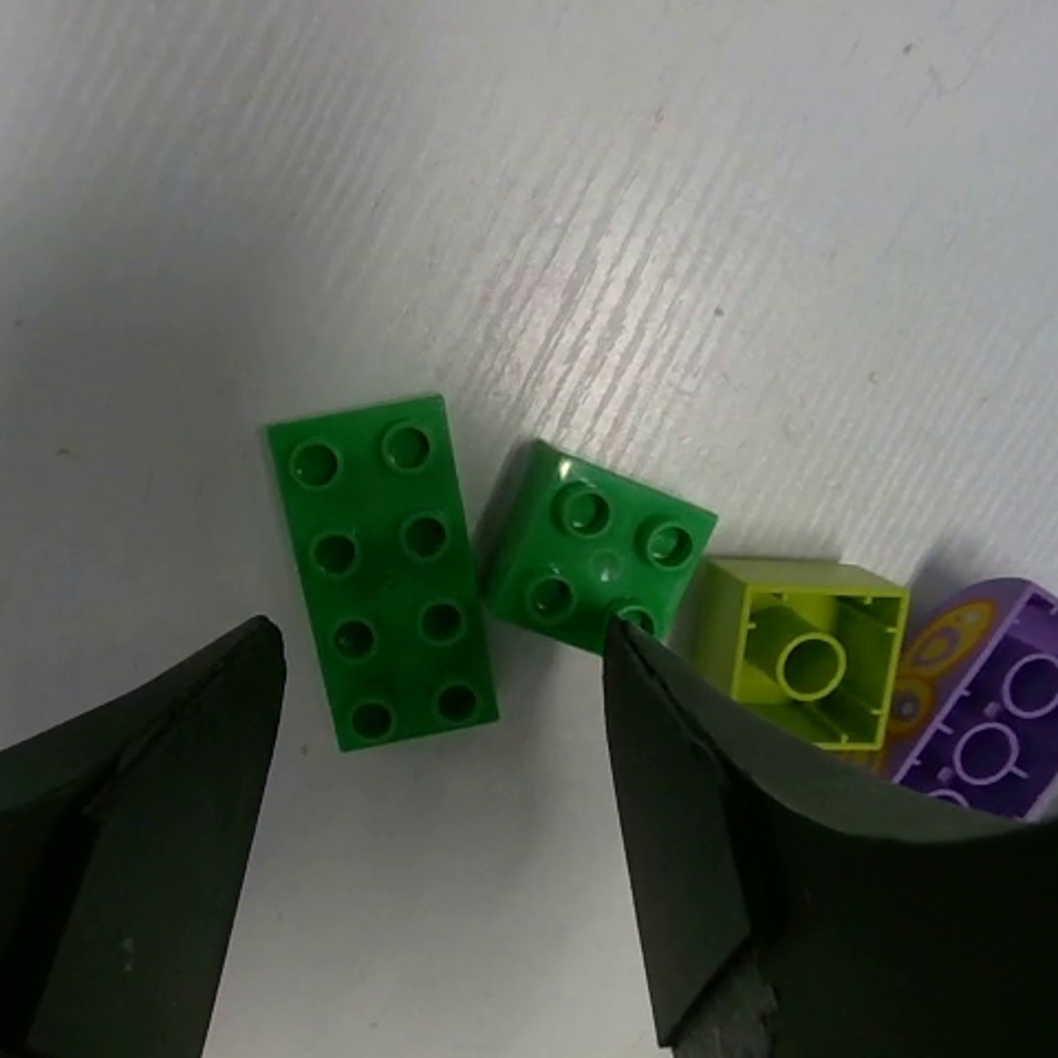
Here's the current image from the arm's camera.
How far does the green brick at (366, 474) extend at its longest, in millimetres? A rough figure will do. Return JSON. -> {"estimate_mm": 62}
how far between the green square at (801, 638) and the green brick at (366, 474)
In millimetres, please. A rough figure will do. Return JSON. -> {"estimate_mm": 84}
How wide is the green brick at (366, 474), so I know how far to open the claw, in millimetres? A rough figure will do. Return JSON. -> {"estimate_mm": 32}
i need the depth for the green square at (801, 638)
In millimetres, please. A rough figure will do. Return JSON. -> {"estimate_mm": 156}
